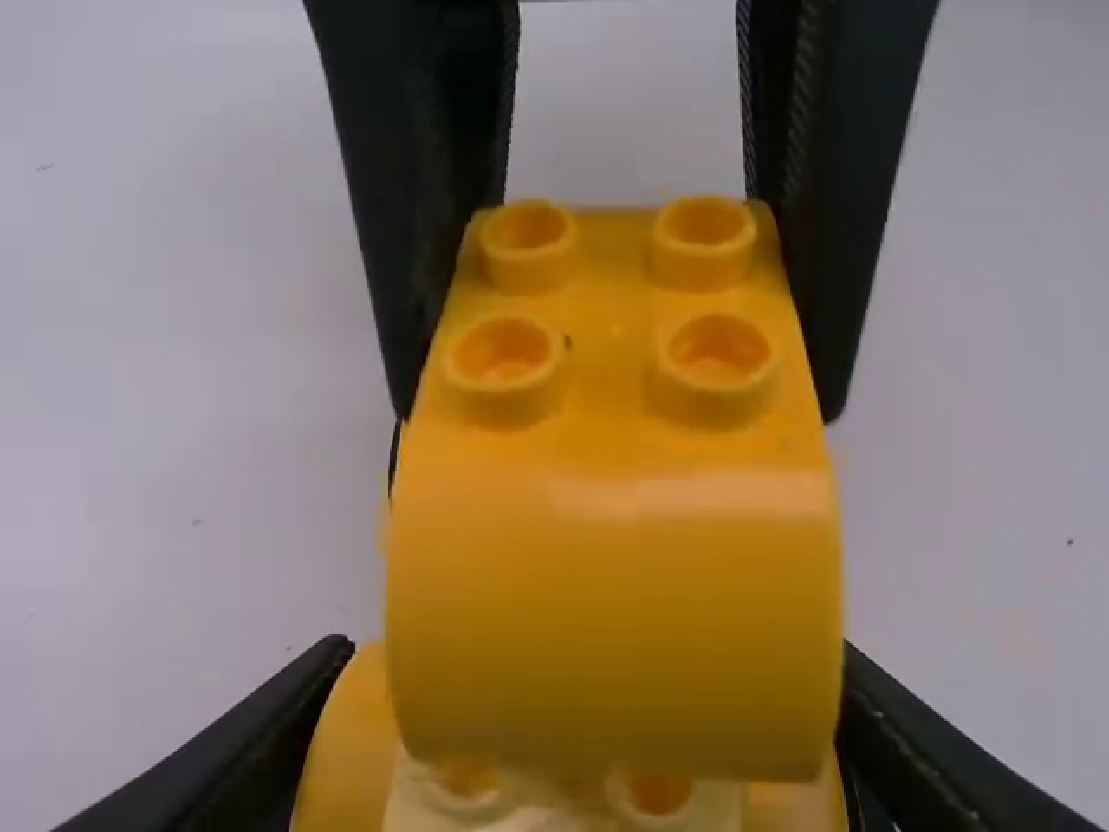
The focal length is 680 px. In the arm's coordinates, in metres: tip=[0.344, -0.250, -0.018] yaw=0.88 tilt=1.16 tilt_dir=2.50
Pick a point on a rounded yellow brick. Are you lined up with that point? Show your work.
Rounded yellow brick: at (607, 591)
Going straight down, the gripper lands at: (572, 668)
Gap right in the image ≈ 0.009 m
Gap up in the image ≈ -0.014 m (as if seen from straight overhead; perspective puts the point's pixel above the landing spot)
Image right, in the arm's axes = (cos(yaw), sin(yaw)) = (cos(0.88), sin(0.88)) = (0.637, 0.771)
Image up, in the arm's axes = (-sin(yaw), cos(yaw)) = (-0.771, 0.637)
Move = gap right * image right + gap up * image up = 0.009 * (0.637, 0.771) + (-0.014) * (-0.771, 0.637) = (0.017, -0.002) m
New position = tip + move = (0.344, -0.250) + (0.017, -0.002) = (0.361, -0.252) m
Distance to move = sqrt(0.017^2 + (-0.002)^2) = 0.017 m
Lined up (within 0.02 m)? 0.017 < 0.02, so yes
